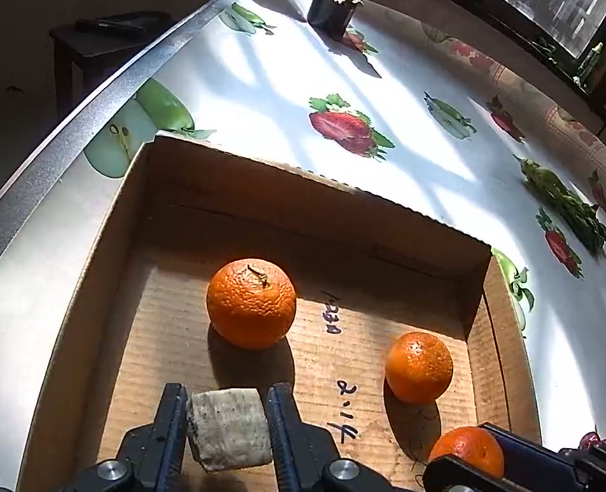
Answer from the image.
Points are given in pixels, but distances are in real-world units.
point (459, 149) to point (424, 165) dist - 8.8 cm
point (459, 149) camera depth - 38.1 cm
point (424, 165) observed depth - 32.4 cm
